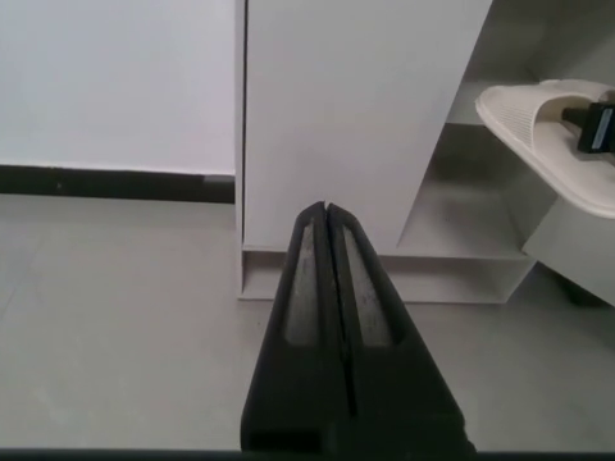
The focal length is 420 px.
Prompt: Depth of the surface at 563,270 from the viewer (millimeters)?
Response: approximately 556 millimeters

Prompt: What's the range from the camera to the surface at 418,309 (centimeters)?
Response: approximately 66.7 centimeters

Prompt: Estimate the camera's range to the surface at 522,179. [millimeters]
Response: approximately 613 millimeters

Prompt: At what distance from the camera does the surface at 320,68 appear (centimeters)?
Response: approximately 37.8 centimeters

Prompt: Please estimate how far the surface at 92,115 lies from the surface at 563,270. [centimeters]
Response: approximately 70.8 centimeters

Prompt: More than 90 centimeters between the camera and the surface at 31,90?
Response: no

